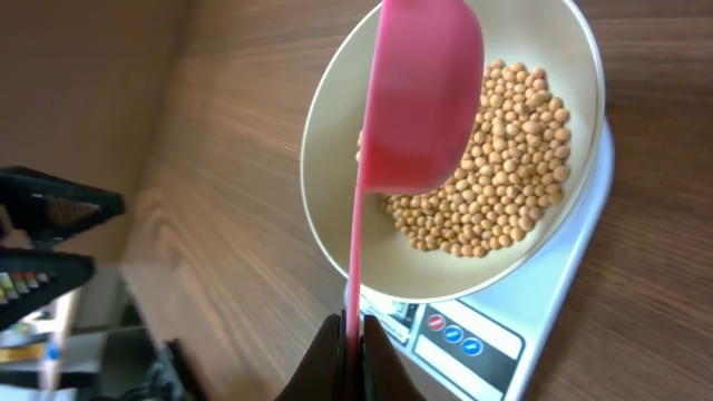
Prompt: Which of these is closer to the viewer: the surface at (298, 204) or the surface at (195, 336)? Reply in plain English.
Response: Looks like the surface at (298, 204).

Prompt: Please report the distance between the lens and the surface at (178, 243). Reply in plain English.
Response: About 62.4cm from the camera.

Prompt: What's the camera's distance to the surface at (692, 99)? Reply in plain English.
Response: About 18.5cm.

Prompt: Is the surface at (476, 193) more distant from the camera than 10cm? (yes/no)
Response: yes

Prompt: Looking at this photo, would you say the surface at (169, 77) is nearer to the camera than the surface at (387, 148)? (yes/no)
Response: no

